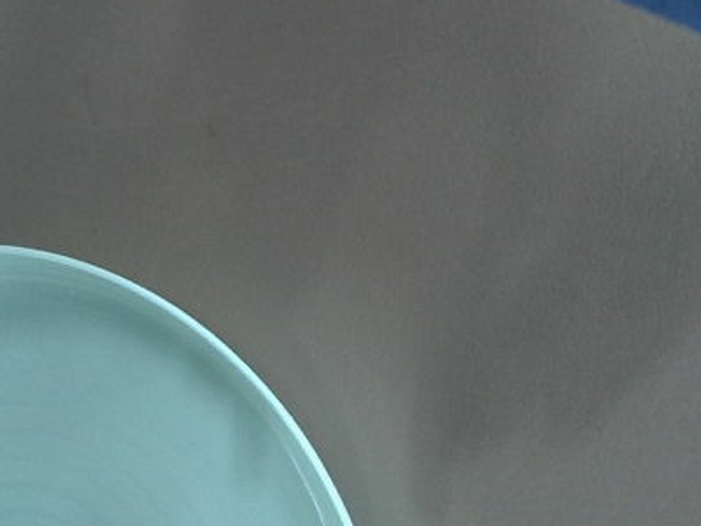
<question>Need depth of the point at (x=240, y=95) from the camera. Report lengths in inches. Digits only.</question>
<answer>7.4</answer>
<question>Guess how far the point at (x=188, y=249) is from the lens. Report lengths in inches. Digits only.</question>
<answer>7.7</answer>
<question>Depth estimate for the point at (x=468, y=335), please. Report lengths in inches. Digits only.</question>
<answer>7.3</answer>
<question>Looking at this photo, what's the depth of the point at (x=570, y=369)? Report lengths in inches. Digits only.</question>
<answer>7.2</answer>
<question>Camera-to-point at (x=6, y=113) range? Report lengths in inches. Digits only.</question>
<answer>7.9</answer>
<question>Depth reading at the point at (x=148, y=353)? Report lengths in inches. Digits only.</question>
<answer>7.6</answer>
